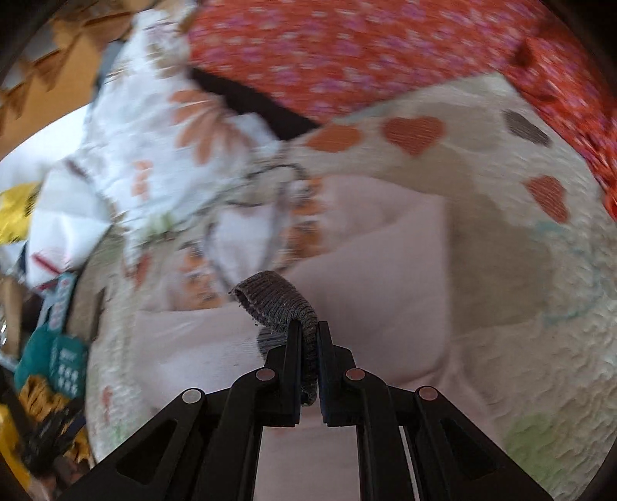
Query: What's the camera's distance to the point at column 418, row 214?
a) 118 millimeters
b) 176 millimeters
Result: b
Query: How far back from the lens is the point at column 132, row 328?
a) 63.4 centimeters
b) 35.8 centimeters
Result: b
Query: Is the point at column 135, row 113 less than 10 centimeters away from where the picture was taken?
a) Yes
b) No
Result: b
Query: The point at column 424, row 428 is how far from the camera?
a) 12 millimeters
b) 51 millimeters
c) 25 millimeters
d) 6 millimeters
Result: b
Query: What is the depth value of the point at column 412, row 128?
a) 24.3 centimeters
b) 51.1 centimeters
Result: a
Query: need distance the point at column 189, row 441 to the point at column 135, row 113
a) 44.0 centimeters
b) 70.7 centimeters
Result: a
